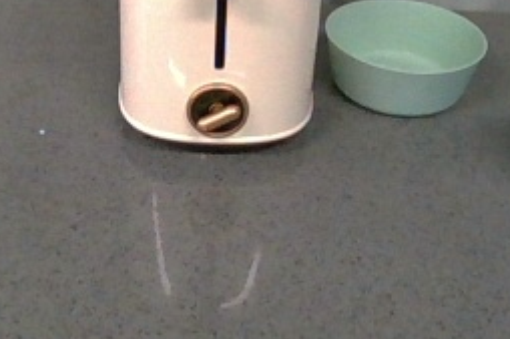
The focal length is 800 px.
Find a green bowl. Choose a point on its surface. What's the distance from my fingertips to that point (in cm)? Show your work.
Where the fingertips would meet: pixel (252, 278), depth ≈ 10.2 cm
Green bowl: pixel (390, 47), depth ≈ 66.9 cm
Forward = object depth - fingertip depth = 66.9 - 10.2 = 56.7 cm
Right of the fingertips ≈ 16.5 cm
Down from the fingertips ≈ -7.4 cm
Distance = sqrt(forward^2 + right^2 + down^2) = sqrt(56.7^2 + 16.5^2 + (-7.4)^2) = 59.5 cm
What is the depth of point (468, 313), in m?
0.42
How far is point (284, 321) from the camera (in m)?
0.42
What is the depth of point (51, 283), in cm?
43.8
